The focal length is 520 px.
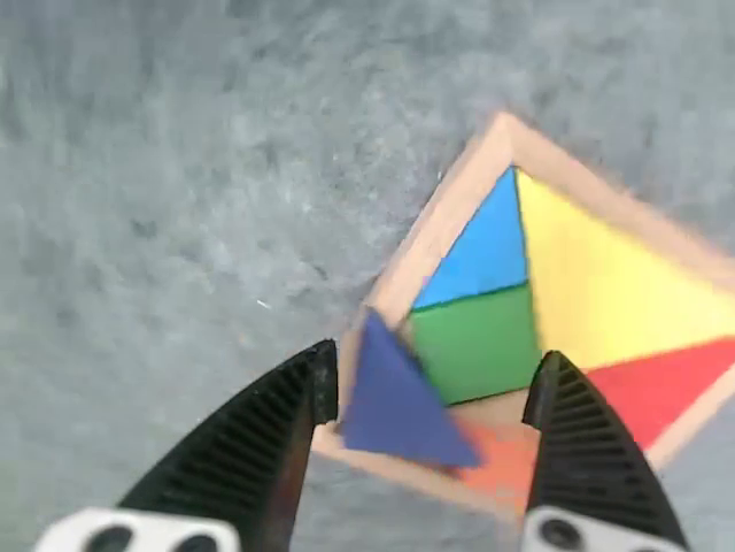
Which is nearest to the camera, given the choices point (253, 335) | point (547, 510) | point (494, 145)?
point (547, 510)

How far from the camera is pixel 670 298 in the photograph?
0.147 meters

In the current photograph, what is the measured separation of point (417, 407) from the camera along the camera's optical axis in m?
0.153

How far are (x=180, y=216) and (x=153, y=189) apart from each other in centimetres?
1.1

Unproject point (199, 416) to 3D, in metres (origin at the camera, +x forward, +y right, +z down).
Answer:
(0.185, -0.058, 0.052)

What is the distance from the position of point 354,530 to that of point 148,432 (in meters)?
0.094

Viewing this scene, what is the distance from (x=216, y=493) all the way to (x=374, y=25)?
0.113 metres

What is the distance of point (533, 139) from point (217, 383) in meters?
0.127

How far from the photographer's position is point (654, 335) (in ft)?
0.497

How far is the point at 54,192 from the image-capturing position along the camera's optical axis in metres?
0.147

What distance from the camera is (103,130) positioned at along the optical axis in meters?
0.141

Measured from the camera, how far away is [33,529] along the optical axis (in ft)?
0.652

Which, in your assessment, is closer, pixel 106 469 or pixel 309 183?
pixel 309 183

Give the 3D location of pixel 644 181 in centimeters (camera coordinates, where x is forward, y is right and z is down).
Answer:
(15.2, 8.2, -2.6)

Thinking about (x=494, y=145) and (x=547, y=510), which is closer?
(x=547, y=510)

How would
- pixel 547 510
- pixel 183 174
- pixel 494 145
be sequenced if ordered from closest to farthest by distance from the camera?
1. pixel 547 510
2. pixel 494 145
3. pixel 183 174

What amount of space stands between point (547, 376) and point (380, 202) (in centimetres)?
6.8

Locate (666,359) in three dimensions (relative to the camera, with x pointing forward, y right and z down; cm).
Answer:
(15.6, 9.1, 2.7)

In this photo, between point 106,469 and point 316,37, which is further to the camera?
point 106,469

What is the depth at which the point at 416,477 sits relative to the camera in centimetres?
18.4

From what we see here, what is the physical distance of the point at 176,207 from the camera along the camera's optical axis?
0.153 metres

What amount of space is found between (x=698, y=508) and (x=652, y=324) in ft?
0.389

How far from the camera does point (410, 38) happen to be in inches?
5.30
